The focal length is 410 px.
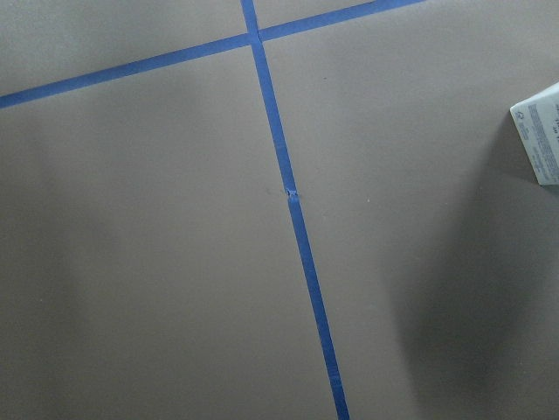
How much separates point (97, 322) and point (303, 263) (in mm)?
186

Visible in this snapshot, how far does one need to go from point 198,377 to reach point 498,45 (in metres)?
0.375

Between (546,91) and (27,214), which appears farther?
(27,214)

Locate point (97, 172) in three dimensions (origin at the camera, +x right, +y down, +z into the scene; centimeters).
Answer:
(-15.5, -3.4, 34.6)

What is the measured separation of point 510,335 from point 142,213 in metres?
0.330

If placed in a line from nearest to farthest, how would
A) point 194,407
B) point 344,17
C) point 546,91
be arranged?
point 546,91 < point 344,17 < point 194,407

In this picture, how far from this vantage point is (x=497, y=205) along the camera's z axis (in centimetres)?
33.9

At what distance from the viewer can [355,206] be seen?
0.342m

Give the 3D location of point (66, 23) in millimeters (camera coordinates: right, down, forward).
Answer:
(-179, -158, 339)

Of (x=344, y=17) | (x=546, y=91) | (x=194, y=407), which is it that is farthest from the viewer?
(x=194, y=407)

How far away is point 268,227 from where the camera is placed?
34.5 cm

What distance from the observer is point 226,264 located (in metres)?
0.347

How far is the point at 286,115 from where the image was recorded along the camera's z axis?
339 mm

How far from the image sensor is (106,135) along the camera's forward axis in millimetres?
344

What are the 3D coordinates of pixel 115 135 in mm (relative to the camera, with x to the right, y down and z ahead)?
(-139, -65, 344)

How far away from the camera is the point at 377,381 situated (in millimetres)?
350

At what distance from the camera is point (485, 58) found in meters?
0.331

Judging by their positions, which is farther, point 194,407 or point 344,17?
point 194,407

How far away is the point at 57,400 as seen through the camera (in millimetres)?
358

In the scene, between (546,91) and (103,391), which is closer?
(546,91)

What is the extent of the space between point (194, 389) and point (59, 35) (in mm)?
323

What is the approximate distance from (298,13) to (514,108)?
0.628 ft

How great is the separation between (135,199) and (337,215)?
0.172 metres
